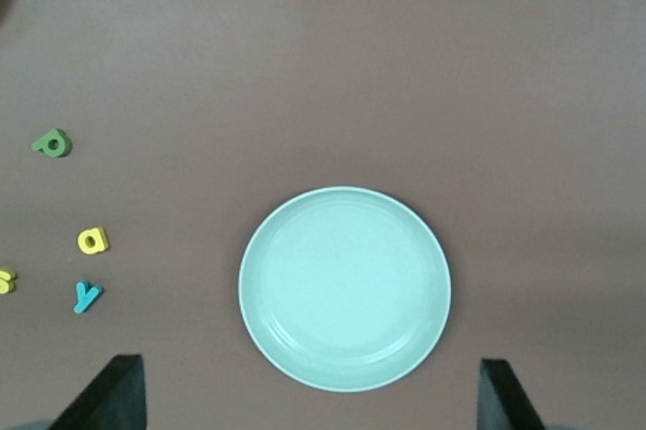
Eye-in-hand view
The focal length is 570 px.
**Question:** The green plate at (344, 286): still ahead of the fingertips after they advance 20 cm in the direction they face? Yes or no?
**Answer:** Yes.

